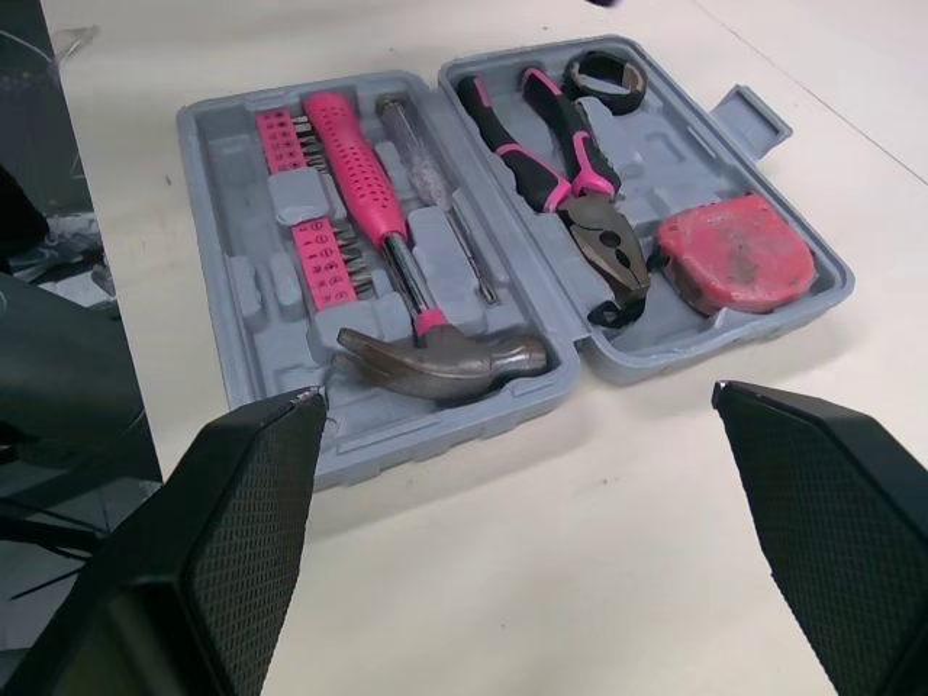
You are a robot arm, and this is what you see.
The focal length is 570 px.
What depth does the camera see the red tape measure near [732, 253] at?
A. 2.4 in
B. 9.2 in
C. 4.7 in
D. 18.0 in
B. 9.2 in
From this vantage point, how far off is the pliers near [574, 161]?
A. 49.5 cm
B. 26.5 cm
B. 26.5 cm
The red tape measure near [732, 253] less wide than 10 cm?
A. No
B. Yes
B. Yes
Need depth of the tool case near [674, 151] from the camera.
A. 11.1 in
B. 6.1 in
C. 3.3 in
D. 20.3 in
A. 11.1 in
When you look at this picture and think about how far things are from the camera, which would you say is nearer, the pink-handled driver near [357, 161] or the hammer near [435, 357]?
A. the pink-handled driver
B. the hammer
B. the hammer
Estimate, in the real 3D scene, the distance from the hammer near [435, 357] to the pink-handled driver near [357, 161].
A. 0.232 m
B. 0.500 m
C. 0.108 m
C. 0.108 m
